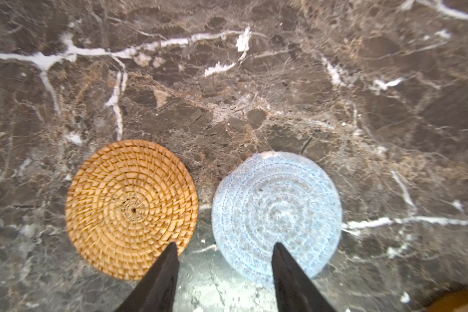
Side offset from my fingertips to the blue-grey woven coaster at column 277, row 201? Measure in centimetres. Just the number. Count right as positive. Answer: 4.5
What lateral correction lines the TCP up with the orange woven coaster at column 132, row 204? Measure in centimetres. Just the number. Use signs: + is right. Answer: -7.4
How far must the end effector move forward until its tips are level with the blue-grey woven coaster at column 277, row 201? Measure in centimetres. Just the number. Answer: 5.5
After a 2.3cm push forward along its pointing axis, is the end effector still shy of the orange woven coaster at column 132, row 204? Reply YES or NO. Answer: YES
